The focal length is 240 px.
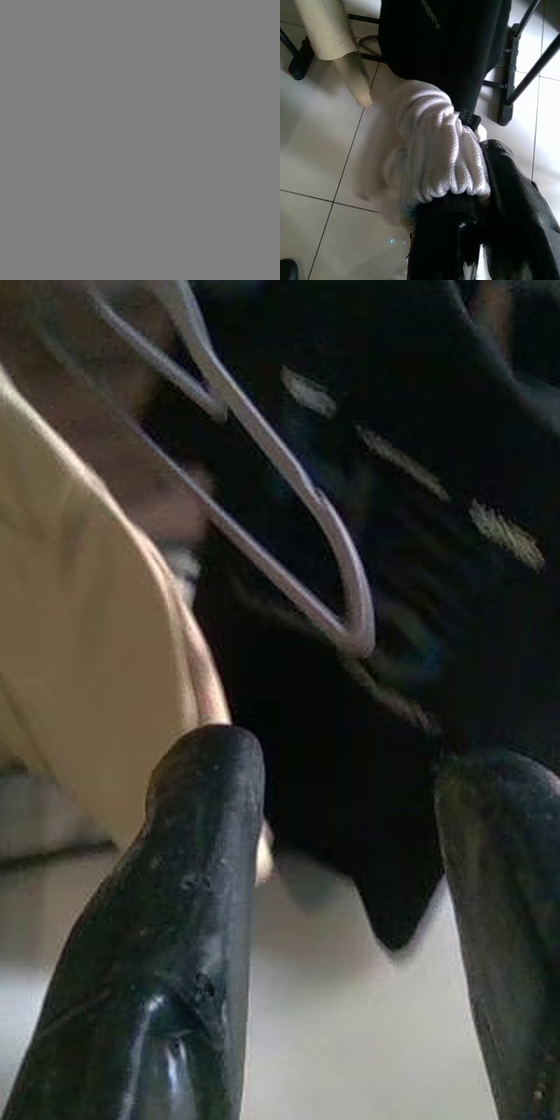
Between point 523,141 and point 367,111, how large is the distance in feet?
1.687

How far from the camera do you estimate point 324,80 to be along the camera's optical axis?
81.7 cm

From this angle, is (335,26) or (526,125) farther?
(526,125)

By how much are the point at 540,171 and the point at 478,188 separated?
75.9 cm

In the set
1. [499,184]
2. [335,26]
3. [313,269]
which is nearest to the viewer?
[499,184]

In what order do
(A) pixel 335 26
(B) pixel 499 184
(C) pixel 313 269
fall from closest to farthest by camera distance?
(B) pixel 499 184 < (A) pixel 335 26 < (C) pixel 313 269

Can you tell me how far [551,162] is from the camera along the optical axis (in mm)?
732

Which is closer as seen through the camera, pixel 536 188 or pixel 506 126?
pixel 536 188

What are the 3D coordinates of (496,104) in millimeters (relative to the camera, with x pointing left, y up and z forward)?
(-255, 119, 774)

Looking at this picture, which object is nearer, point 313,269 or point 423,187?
point 423,187

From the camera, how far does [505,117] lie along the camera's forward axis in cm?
73.9

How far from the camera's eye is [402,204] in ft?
0.224

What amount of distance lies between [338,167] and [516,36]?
0.754 metres

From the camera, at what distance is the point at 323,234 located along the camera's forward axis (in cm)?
66.0

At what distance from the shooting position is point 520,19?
2.859 feet

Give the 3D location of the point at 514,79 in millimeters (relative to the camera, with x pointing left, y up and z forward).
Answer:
(-309, 198, 754)

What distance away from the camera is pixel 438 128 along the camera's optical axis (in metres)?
0.076

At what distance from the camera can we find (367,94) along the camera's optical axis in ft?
2.359

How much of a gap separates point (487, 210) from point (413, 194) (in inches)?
0.78

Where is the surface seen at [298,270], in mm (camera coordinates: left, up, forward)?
(314, -339, 633)

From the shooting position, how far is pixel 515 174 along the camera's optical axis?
0.063 meters

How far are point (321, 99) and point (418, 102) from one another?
0.796 m

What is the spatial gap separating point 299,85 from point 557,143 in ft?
2.913
